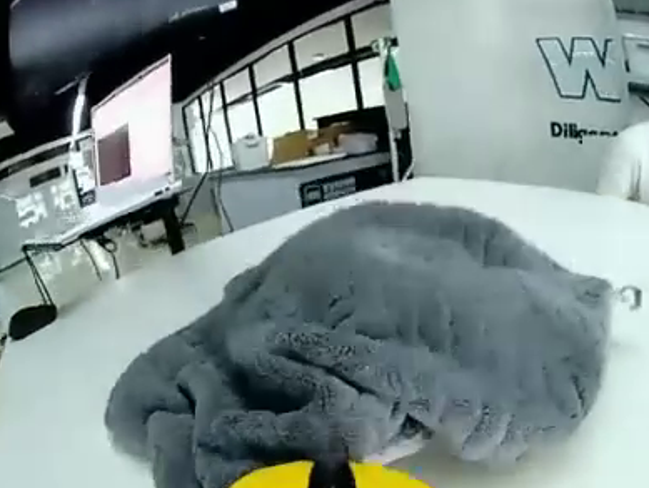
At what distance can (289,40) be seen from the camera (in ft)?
13.821

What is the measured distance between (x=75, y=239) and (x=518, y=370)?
1.824 feet

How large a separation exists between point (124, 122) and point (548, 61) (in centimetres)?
298.5

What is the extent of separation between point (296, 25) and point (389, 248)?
15.186ft

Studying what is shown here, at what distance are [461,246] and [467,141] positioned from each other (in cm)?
296.8

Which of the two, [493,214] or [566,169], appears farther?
[566,169]

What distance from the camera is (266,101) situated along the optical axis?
4.919 metres

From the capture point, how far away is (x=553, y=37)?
2075mm

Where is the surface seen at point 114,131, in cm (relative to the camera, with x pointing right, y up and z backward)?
(-47.3, 27.1, -66.8)

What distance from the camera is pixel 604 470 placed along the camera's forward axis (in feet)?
0.369

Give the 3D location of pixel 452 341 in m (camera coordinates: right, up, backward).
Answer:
(0.061, -0.045, -0.154)

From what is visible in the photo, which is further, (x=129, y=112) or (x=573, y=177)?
(x=573, y=177)

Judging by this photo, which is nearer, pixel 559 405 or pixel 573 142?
pixel 559 405

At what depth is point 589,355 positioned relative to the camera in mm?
138

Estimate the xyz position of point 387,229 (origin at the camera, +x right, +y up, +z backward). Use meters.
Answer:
(0.040, 0.009, -0.221)

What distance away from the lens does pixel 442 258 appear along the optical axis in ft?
0.643

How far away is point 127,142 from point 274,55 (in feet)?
15.278

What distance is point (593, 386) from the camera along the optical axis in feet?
0.419

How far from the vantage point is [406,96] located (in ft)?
9.793

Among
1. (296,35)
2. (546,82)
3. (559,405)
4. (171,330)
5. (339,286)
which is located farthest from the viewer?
(296,35)

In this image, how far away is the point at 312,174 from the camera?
94.81 inches

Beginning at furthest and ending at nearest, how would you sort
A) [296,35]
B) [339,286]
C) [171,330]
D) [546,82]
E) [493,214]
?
[296,35] → [546,82] → [493,214] → [171,330] → [339,286]

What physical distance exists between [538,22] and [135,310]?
10.806 ft
